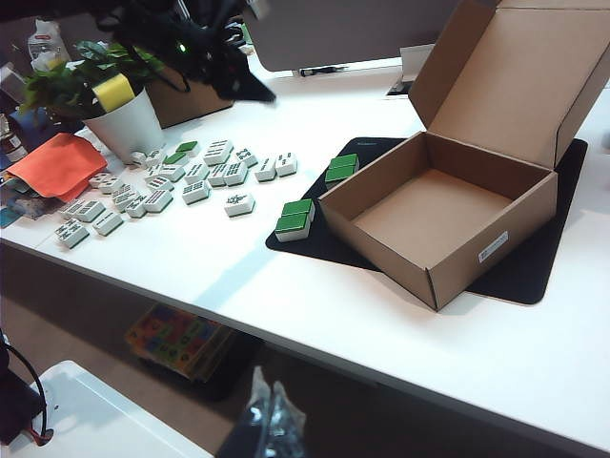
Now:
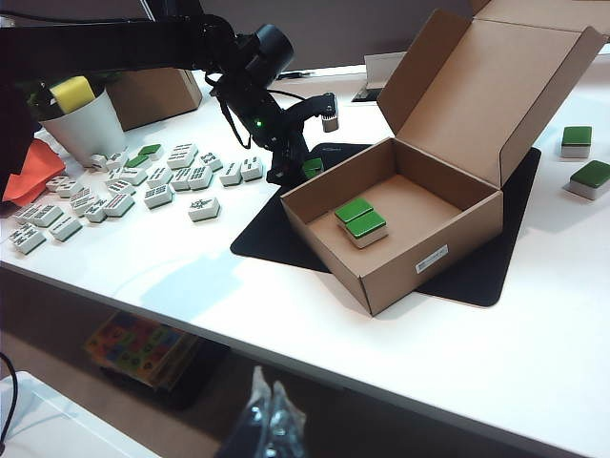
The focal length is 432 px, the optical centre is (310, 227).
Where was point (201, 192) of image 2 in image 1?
[237, 187]
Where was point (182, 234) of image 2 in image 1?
[219, 229]
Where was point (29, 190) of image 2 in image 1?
[73, 186]
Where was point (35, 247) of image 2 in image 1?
[80, 241]
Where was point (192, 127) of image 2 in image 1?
[227, 124]
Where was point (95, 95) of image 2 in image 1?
[135, 94]
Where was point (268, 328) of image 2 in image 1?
[304, 322]
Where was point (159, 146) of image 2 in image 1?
[196, 143]
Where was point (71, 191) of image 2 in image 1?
[113, 187]
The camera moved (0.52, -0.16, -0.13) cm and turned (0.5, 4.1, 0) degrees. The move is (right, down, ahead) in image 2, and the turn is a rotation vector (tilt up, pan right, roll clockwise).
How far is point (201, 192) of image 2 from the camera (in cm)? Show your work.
In image 1: (237, 187)
Lens distortion: small
Without the rotation = (237, 187) rotated by (-0.5, -4.1, 0) degrees = (205, 190)
Disparity in x = 205 - 201 = 4 px, too small to triangulate
Depth ~ 77.6 cm
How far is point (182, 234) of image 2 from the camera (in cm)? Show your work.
In image 1: (219, 229)
Lens distortion: small
Without the rotation = (219, 229) rotated by (-0.5, -4.1, 0) degrees = (186, 233)
Disparity in x = 186 - 182 = 4 px, too small to triangulate
Depth ~ 68.9 cm
